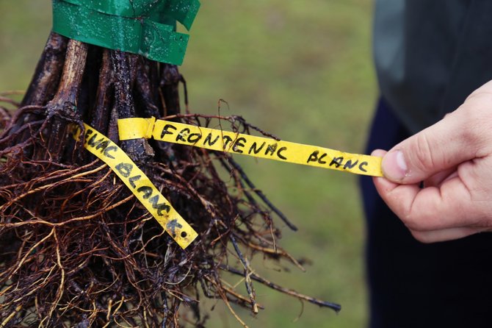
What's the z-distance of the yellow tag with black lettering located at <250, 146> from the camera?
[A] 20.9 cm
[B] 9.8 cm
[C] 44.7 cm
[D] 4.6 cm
C
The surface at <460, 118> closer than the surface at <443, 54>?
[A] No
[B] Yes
B
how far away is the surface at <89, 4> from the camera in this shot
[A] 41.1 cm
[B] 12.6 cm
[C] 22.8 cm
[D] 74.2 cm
A
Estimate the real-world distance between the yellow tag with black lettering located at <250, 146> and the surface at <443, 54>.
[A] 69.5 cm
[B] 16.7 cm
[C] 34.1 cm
B
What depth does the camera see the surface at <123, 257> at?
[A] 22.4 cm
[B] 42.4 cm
B
